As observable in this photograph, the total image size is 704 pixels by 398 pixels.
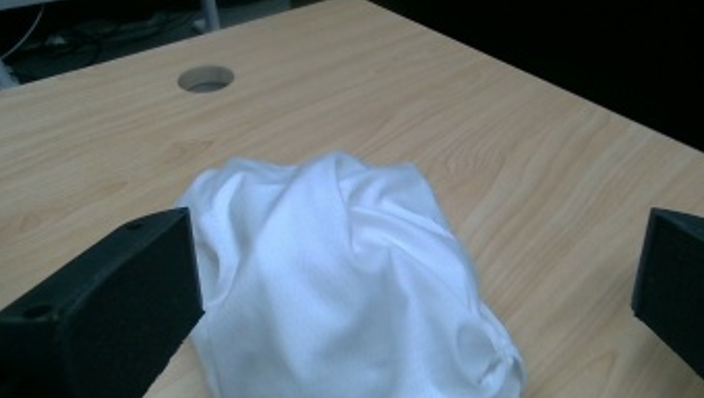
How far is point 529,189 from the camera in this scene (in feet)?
1.033

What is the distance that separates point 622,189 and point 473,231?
0.414 feet

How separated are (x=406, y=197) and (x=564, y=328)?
11.0 centimetres

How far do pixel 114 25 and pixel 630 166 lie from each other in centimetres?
216.2

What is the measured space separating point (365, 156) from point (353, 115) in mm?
56

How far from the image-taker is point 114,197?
30.0 cm

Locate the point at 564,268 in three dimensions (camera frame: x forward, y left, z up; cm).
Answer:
(26.4, -12.8, -4.2)

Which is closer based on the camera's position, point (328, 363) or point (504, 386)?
point (328, 363)

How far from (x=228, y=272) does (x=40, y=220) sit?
17.3 centimetres

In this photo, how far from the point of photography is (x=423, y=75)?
43.1 centimetres

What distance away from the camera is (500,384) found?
17.4 centimetres

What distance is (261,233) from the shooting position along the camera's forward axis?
0.173 meters

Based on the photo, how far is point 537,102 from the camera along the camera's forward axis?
1.315 feet

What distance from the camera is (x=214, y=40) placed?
0.476 metres

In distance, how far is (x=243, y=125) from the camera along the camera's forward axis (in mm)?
364

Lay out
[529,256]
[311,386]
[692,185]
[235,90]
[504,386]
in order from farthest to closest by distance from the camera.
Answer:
[235,90], [692,185], [529,256], [504,386], [311,386]

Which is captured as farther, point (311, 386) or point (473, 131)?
point (473, 131)

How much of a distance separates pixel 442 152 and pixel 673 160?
186 mm

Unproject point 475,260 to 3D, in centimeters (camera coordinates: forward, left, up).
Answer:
(26.7, -7.4, -3.7)

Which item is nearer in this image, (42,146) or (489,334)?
(489,334)

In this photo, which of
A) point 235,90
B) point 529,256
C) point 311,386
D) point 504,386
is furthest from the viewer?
point 235,90

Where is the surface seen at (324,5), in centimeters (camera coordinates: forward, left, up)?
(55.6, 3.4, 23.9)

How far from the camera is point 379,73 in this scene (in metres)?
0.431
